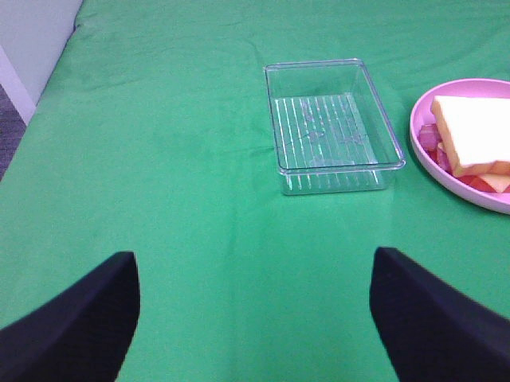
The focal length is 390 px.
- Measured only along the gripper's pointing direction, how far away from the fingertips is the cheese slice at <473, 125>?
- 0.332 meters
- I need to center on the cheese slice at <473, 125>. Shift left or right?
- right
